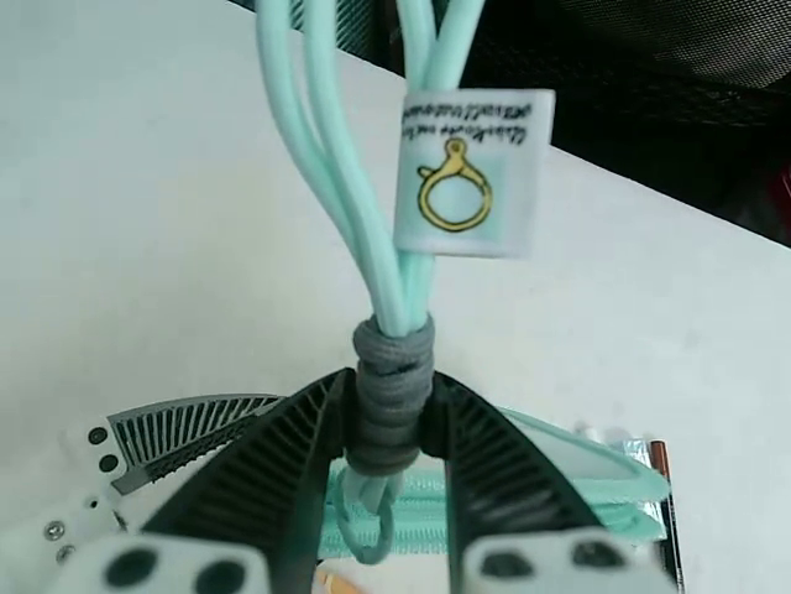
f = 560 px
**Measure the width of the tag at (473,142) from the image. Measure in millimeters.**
26 mm

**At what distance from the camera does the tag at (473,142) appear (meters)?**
0.103 m

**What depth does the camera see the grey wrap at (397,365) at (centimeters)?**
12.1 cm

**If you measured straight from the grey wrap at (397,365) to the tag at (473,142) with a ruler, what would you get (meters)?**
0.049 m

